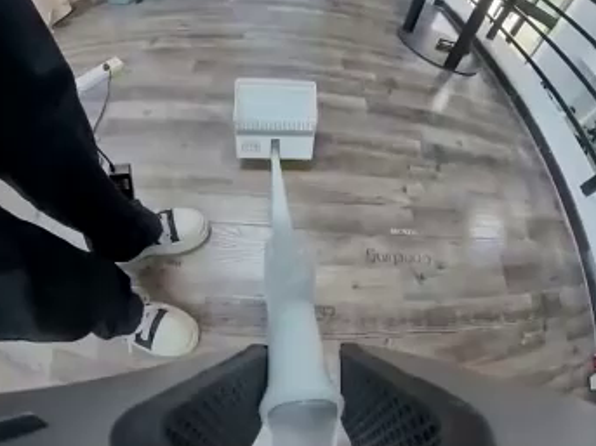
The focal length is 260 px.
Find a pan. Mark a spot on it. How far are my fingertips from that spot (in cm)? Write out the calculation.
Where the fingertips would meet: at (291, 338), depth ~ 10.7 cm
Pan: at (277, 118), depth ~ 70.5 cm
Ahead = object depth - fingertip depth = 70.5 - 10.7 = 59.8 cm
Right of the fingertips ~ -7.7 cm
Down from the fingertips ~ -32.4 cm
Distance = sqrt(ahead**2 + right**2 + down**2) = sqrt(59.8**2 + (-7.7)**2 + (-32.4)**2) = 68.4 cm
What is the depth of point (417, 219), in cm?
78.6
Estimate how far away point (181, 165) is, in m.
0.750
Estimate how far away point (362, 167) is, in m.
0.840
